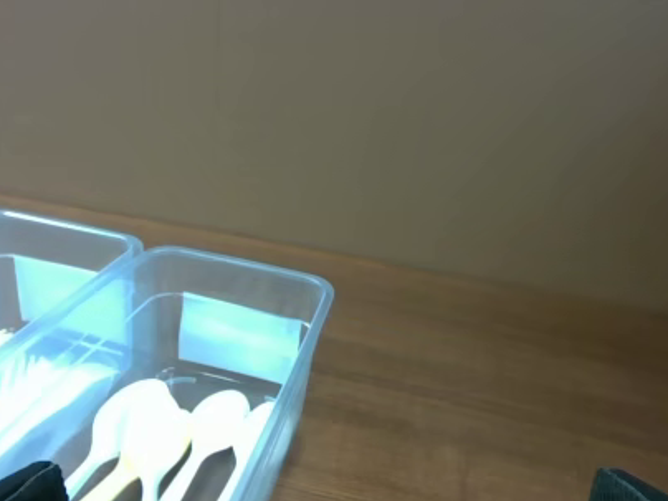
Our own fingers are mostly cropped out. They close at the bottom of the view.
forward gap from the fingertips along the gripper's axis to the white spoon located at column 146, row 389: 23.4 centimetres
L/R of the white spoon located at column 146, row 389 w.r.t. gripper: left
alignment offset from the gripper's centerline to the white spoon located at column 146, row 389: left: 12.5 centimetres and down: 13.9 centimetres
